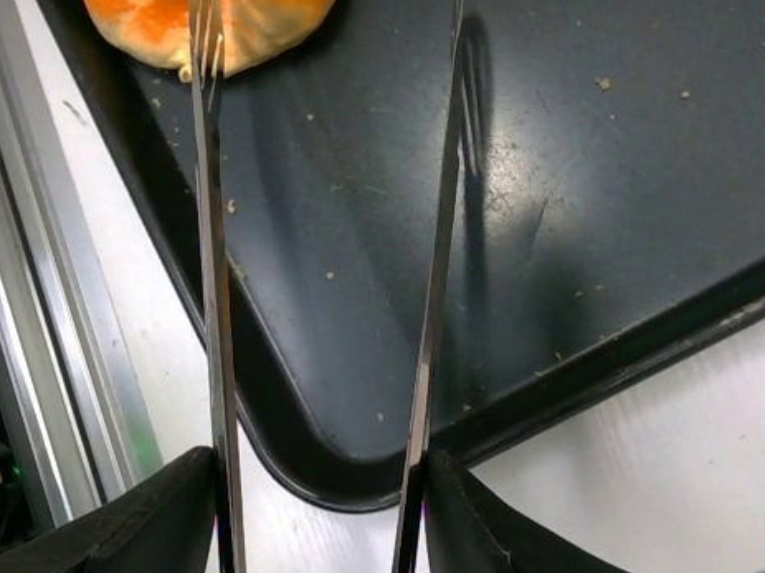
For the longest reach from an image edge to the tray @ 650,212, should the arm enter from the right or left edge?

left

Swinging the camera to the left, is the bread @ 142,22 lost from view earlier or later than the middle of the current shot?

later

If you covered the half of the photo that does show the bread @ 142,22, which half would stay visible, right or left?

right

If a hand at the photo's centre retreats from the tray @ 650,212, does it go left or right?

left

